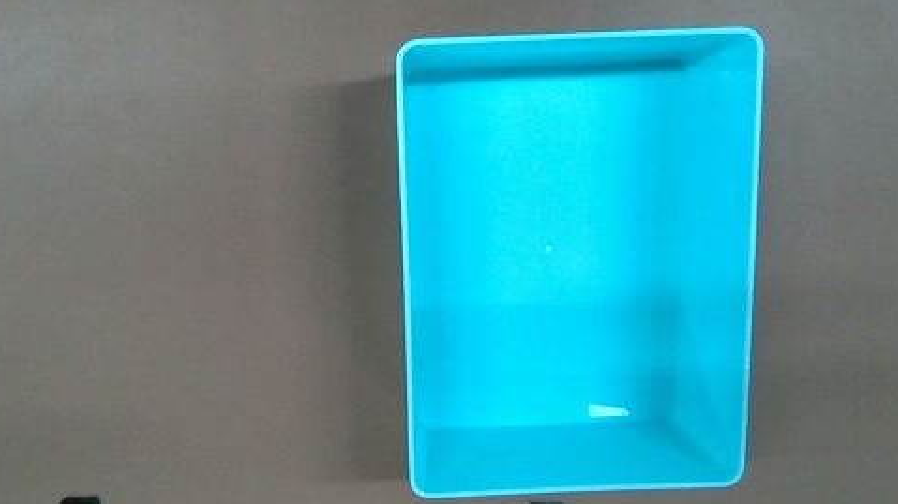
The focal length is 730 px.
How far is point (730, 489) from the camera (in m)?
0.609
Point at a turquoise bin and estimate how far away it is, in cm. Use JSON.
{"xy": [580, 167], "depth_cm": 57.4}
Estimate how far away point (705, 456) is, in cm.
53.8
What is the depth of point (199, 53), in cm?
56.7
